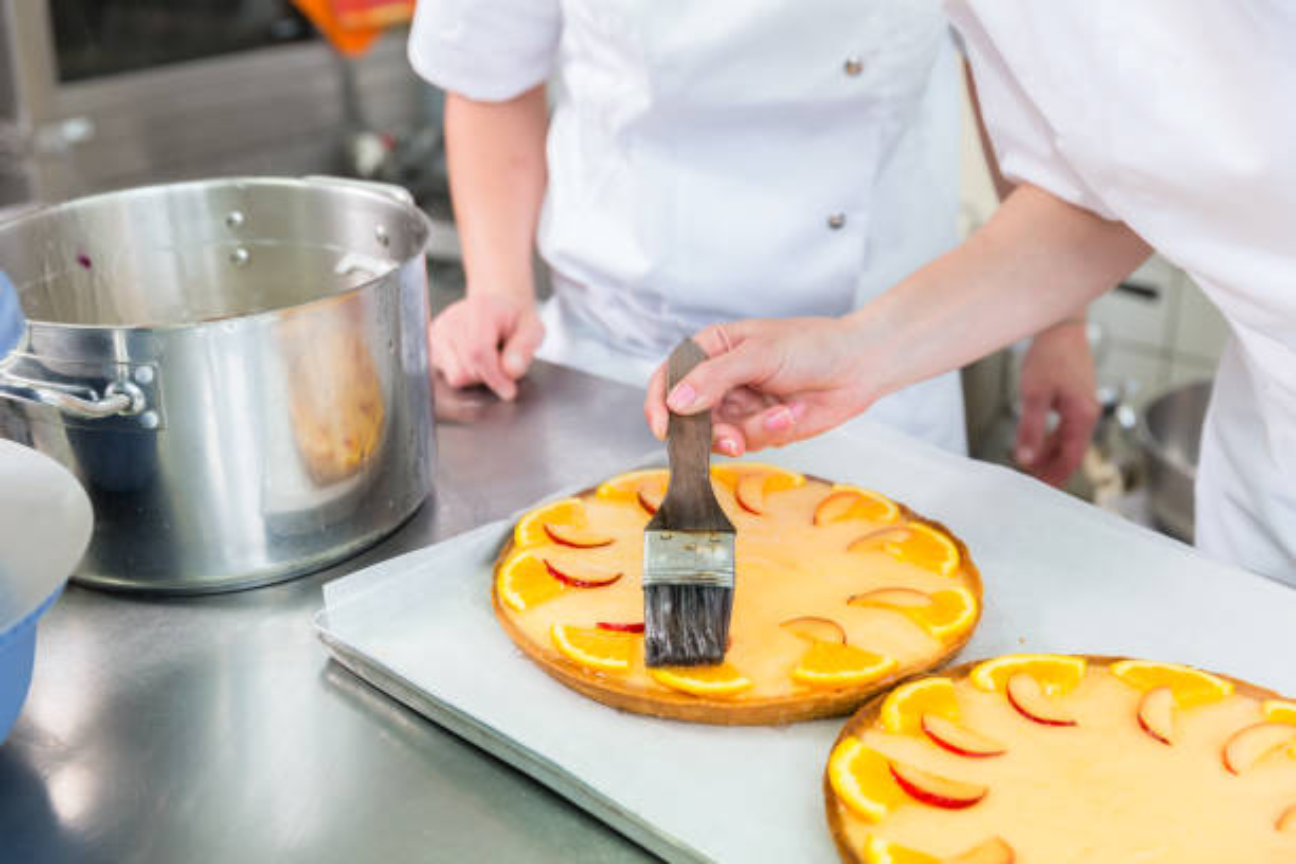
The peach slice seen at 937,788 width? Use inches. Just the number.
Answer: 0.6
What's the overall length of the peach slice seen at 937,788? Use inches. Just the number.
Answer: 1.9
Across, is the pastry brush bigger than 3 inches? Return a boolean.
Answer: False
